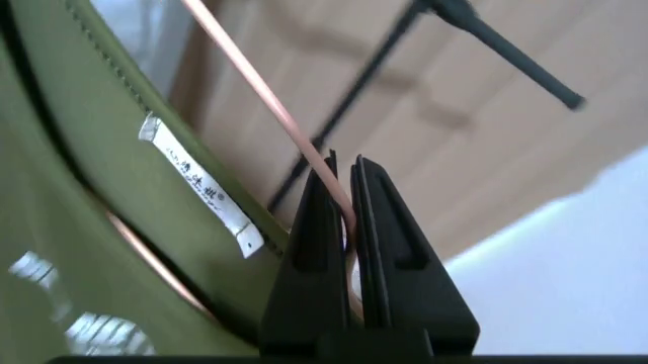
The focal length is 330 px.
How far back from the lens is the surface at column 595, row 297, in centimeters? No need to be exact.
around 78 cm
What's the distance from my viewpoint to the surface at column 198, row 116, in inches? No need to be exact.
around 35 in
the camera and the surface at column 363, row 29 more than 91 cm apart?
no
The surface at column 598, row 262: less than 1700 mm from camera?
yes
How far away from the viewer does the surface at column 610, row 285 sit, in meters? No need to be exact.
around 0.76 m
